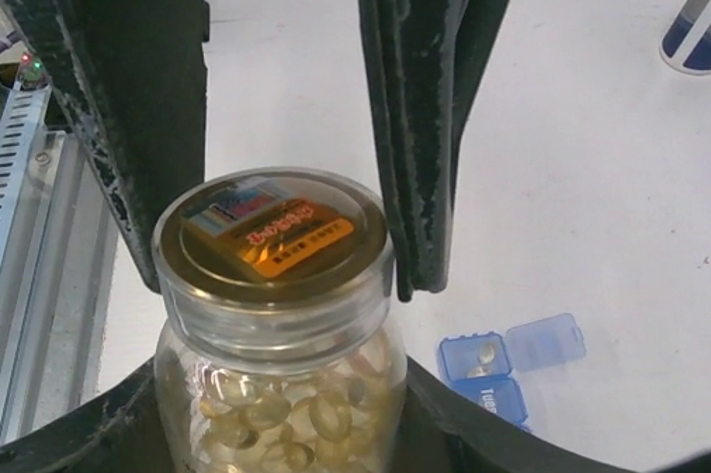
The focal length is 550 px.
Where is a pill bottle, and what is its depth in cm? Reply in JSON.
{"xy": [280, 362], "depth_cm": 8.5}
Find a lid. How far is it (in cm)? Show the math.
Position in the image: (274, 257)
Opposite edges: (160, 275), (391, 252)
Size in the image = sqrt((391 - 160)^2 + (275 - 252)^2) = 232 px
Actual size ≈ 3.6 cm
Distance = focal length * actual size / size in the image = 550 * 3.6 / 232 = 8.5 cm
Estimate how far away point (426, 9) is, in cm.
6.6
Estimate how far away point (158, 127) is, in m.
0.101
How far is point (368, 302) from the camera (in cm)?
8.5
